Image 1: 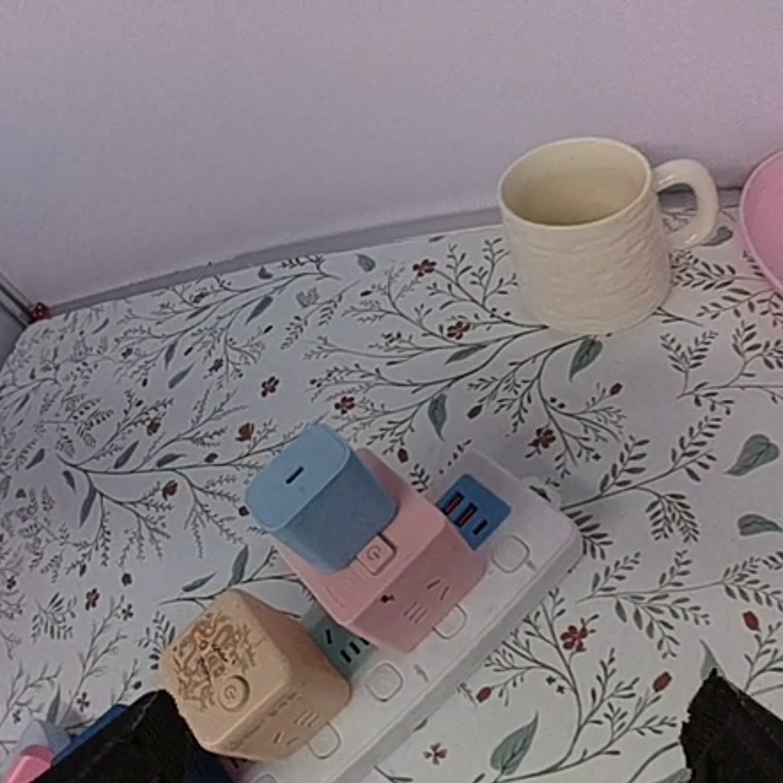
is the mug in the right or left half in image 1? right
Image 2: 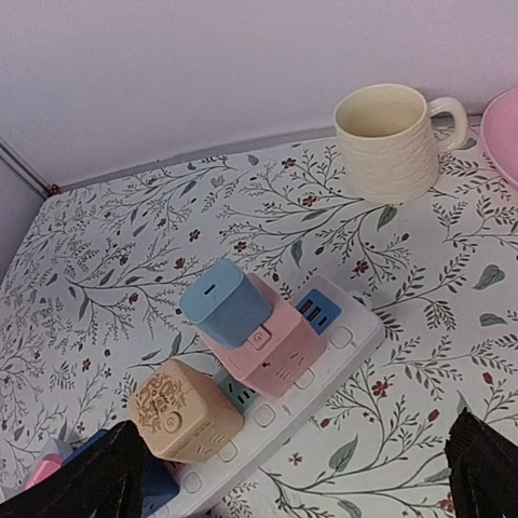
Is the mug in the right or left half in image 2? right
